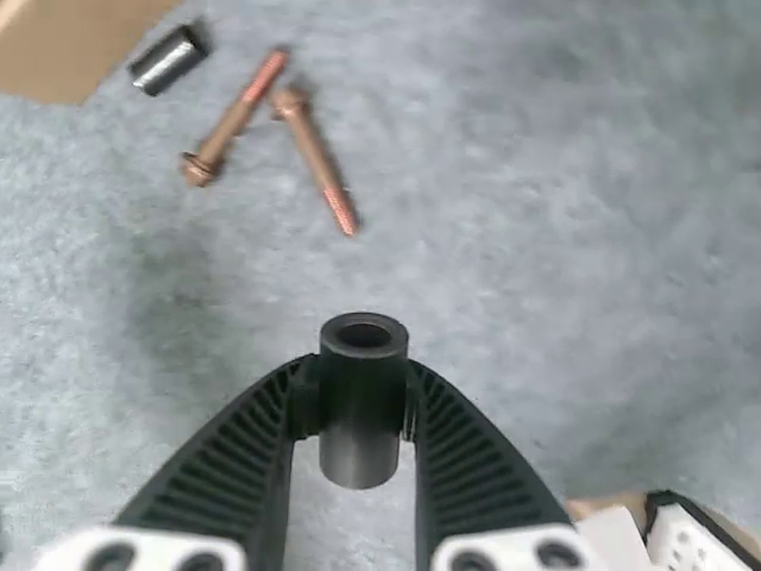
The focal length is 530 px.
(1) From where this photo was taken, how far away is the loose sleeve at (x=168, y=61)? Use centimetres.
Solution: approx. 25.3 cm
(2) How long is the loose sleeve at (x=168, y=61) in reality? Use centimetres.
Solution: approx. 3.9 cm
